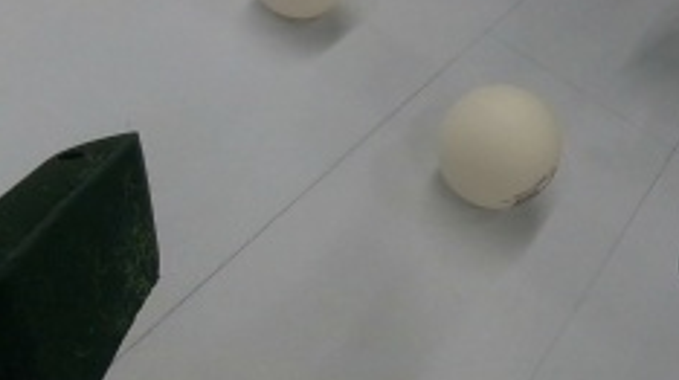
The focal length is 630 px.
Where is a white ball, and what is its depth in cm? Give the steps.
Location: (500, 140)
Edge pixels: (439, 146), (561, 146)
Size in pixels = 561 - 439 = 122 px
Real size ≈ 3.8 cm
Depth = focal length × real size / size in pixels = 630 × 3.8 / 122 = 19.6 cm
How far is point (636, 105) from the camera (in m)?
0.263
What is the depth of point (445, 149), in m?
0.201
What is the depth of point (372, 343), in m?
0.182
